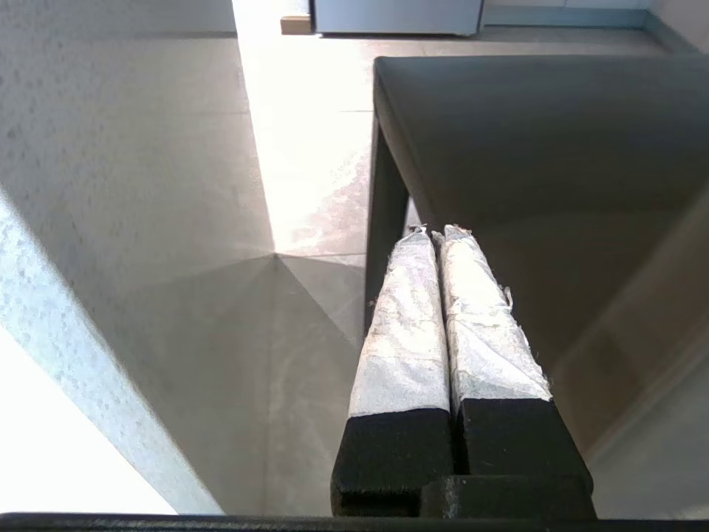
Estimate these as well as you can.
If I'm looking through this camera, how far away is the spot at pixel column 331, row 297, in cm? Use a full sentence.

From the lens, the spot at pixel column 331, row 297 is about 100.0 centimeters away.

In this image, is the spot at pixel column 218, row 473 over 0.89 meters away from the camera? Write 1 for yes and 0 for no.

0

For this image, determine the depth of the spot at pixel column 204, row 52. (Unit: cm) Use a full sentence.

Seen from the camera, the spot at pixel column 204, row 52 lies at a depth of 48.3 centimeters.

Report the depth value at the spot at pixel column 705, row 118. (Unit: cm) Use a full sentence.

The spot at pixel column 705, row 118 is at a depth of 38.9 centimeters.

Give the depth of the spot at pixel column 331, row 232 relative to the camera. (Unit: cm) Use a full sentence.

The spot at pixel column 331, row 232 has a depth from the camera of 113.0 centimeters.

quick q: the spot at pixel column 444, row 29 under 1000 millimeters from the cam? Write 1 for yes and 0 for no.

0

